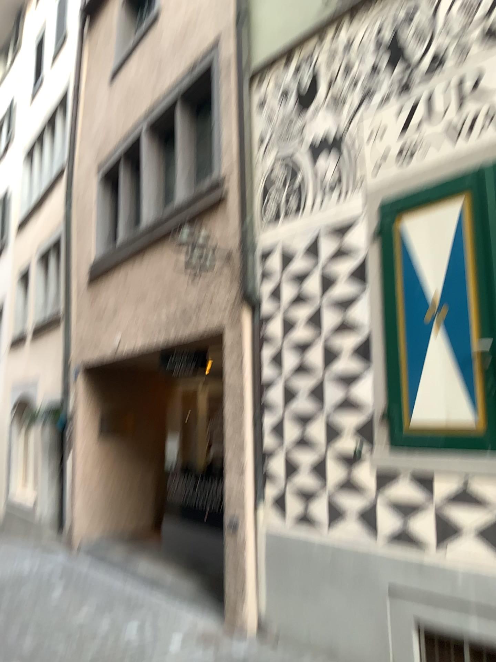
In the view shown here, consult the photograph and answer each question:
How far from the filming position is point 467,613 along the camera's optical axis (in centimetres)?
296

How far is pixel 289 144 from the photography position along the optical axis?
4367 millimetres

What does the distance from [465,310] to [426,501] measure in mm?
1131

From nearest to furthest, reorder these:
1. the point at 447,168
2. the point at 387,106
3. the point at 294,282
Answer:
the point at 447,168
the point at 387,106
the point at 294,282

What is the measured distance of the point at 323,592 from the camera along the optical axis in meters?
3.70

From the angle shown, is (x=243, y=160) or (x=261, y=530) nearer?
(x=261, y=530)

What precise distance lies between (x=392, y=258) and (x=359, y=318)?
1.51 feet

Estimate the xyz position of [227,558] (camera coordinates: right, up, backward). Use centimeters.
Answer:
(-18, -185, -447)

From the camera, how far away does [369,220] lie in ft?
12.3

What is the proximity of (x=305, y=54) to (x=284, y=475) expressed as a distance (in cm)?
322

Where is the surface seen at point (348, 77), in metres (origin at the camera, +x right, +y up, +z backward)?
(0.71, 1.79, -3.95)

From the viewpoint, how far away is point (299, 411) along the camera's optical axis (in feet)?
13.2

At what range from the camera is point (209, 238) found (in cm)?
495

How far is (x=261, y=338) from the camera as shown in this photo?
439 cm

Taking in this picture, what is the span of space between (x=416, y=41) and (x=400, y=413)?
2.37 meters

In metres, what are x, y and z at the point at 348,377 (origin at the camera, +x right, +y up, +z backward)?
(0.68, -0.33, -3.75)

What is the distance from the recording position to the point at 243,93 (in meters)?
4.82

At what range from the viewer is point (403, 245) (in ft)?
11.6

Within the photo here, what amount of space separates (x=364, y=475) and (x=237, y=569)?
4.87 feet

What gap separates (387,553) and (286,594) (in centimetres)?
99

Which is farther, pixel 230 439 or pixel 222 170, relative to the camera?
pixel 222 170

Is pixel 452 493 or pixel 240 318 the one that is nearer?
pixel 452 493

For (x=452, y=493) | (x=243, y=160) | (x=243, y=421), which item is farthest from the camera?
(x=243, y=160)
